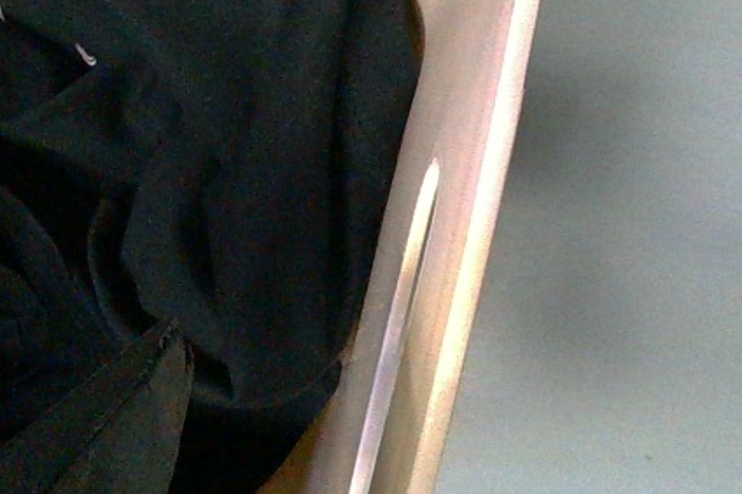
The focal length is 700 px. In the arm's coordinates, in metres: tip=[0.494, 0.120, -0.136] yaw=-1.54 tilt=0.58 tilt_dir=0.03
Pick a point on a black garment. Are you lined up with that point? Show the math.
Black garment: at (177, 111)
Going straight down, the gripper lands at: (452, 329)
Offset right in the image ~ -0.088 m
Offset up in the image ~ 0.052 m
Image right, in the arm's axes = (cos(yaw), sin(yaw)) = (cos(-1.54), sin(-1.54)) = (0.031, -1.000)
Image up, in the arm's axes = (-sin(yaw), cos(yaw)) = (1.000, 0.031)
Move = offset right * image right + offset up * image up = -0.088 * (0.031, -1.000) + 0.052 * (1.000, 0.031) = (0.049, 0.090) m
Goal = tip + move = (0.494, 0.120) + (0.049, 0.090) = (0.543, 0.210) m
Distance to move = sqrt(0.049**2 + 0.090**2) = 0.102 m
Lined up (within 0.02 m)? 0.102 >= 0.02, so no
